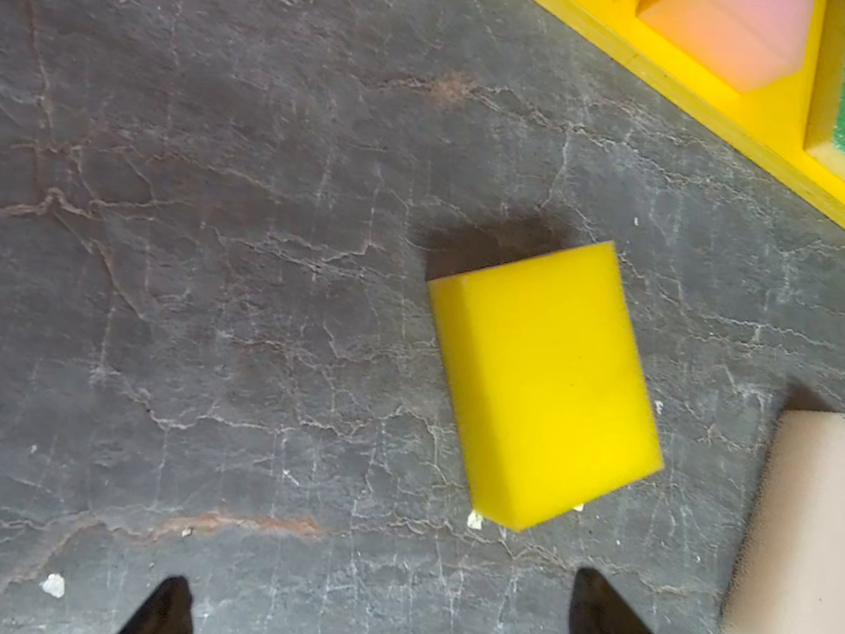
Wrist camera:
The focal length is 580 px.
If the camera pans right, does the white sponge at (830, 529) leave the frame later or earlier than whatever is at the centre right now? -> later
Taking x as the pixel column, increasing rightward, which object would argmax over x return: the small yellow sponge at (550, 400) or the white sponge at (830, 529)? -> the white sponge
